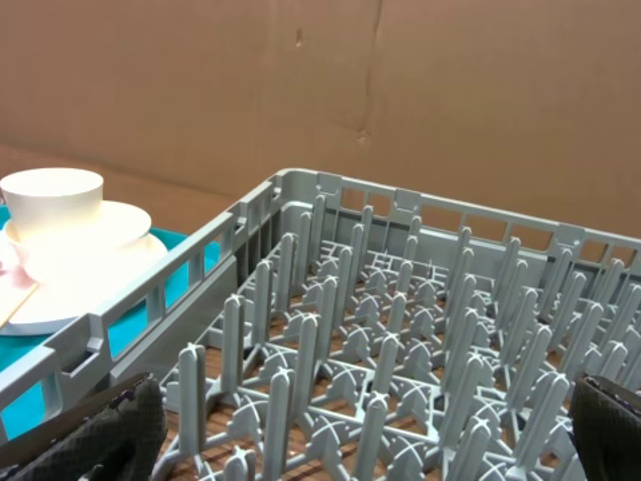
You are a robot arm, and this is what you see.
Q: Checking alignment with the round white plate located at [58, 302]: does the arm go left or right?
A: left
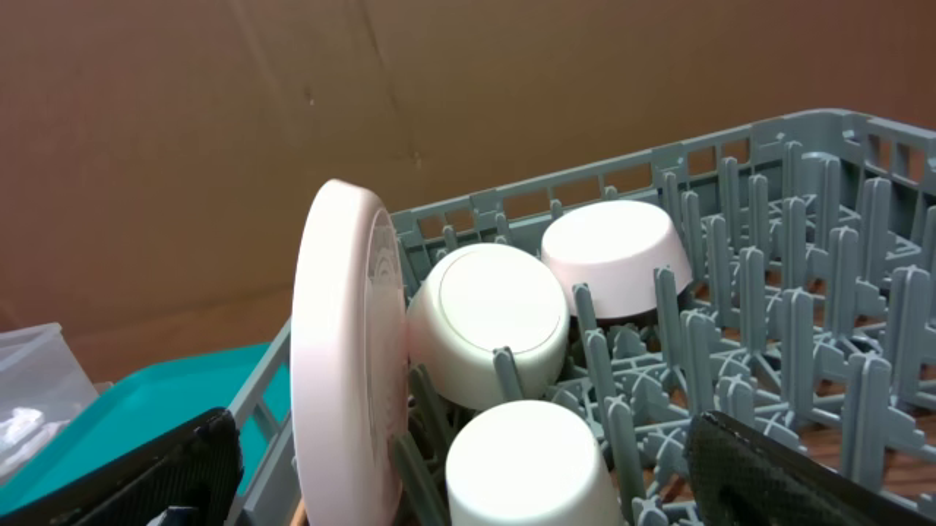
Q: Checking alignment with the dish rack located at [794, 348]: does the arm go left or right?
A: right
